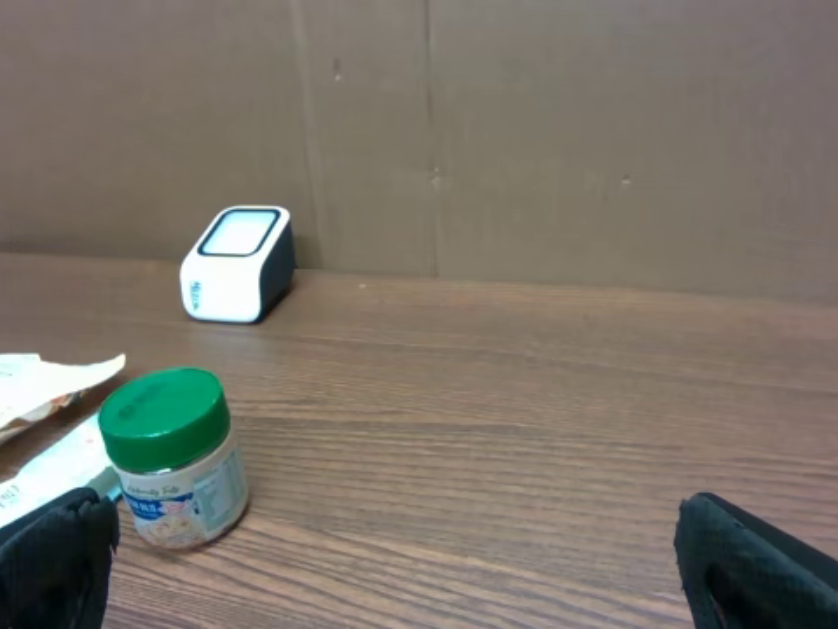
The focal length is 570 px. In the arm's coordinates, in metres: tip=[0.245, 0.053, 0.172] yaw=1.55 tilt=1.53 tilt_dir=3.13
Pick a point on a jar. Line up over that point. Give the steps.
Jar: at (170, 437)
Where the gripper would land: below the picture
Gap right in the picture ≈ -0.127 m
Gap up in the picture ≈ 0.157 m
Picture right, in the arm's axes = (cos(yaw), sin(yaw)) = (cos(1.55), sin(1.55)) = (0.021, 1.000)
Picture up, in the arm's axes = (-sin(yaw), cos(yaw)) = (-1.000, 0.021)
Move = gap right · picture right + gap up · picture up = -0.127 · (0.021, 1.000) + 0.157 · (-1.000, 0.021) = (-0.160, -0.124) m
Goal = tip + move = (0.245, 0.053) + (-0.160, -0.124) = (0.085, -0.071) m
Distance to move = √((-0.160)² + (-0.124)²) = 0.202 m
Lined up already (within 0.02 m)? 0.202 ≥ 0.02, so no
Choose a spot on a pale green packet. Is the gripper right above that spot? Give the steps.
Pale green packet: at (68, 465)
Where the gripper would land: below the picture
Gap right in the picture ≈ -0.225 m
Gap up in the picture ≈ 0.202 m
Picture right, in the arm's axes = (cos(yaw), sin(yaw)) = (cos(1.55), sin(1.55)) = (0.021, 1.000)
Picture up, in the arm's axes = (-sin(yaw), cos(yaw)) = (-1.000, 0.021)
Move = gap right · picture right + gap up · picture up = -0.225 · (0.021, 1.000) + 0.202 · (-1.000, 0.021) = (-0.207, -0.221) m
Goal = tip + move = (0.245, 0.053) + (-0.207, -0.221) = (0.038, -0.168) m
Distance to move = √((-0.207)² + (-0.221)²) = 0.303 m
Lined up (within 0.02 m)? 0.303 ≥ 0.02, so no
